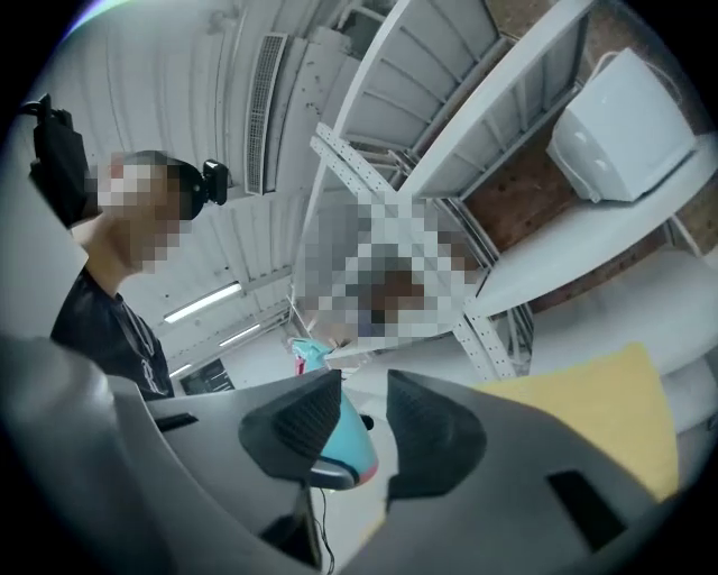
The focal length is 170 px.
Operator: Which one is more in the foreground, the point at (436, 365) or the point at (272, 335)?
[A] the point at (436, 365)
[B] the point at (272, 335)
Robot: A
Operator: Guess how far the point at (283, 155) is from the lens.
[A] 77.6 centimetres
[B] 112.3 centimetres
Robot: B
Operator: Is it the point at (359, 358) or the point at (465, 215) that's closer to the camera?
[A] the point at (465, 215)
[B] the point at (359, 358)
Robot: A
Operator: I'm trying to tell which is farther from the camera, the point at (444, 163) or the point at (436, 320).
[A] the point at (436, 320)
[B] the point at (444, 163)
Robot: A
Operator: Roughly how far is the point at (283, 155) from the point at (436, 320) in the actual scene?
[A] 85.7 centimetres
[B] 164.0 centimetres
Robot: B
